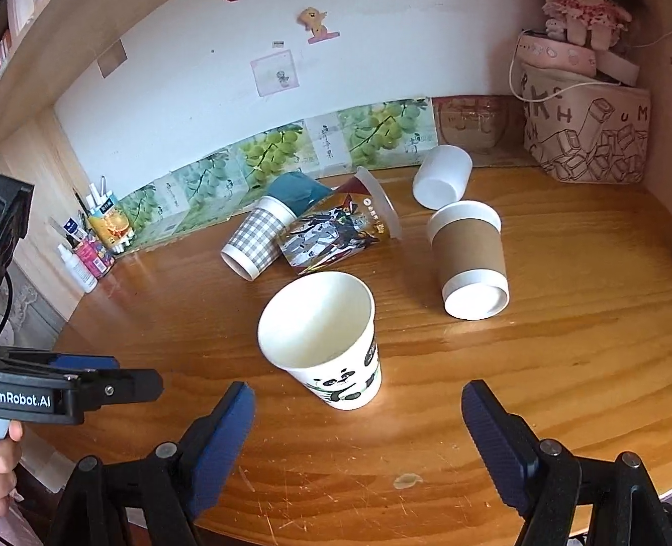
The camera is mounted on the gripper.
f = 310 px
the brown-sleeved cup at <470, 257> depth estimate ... 8.7 inches
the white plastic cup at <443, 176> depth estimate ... 13.2 inches
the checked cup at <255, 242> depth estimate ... 13.4 inches
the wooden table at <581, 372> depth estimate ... 6.9 inches
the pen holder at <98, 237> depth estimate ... 22.5 inches
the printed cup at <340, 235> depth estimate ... 11.9 inches
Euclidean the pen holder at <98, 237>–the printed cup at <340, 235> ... 24.8 inches
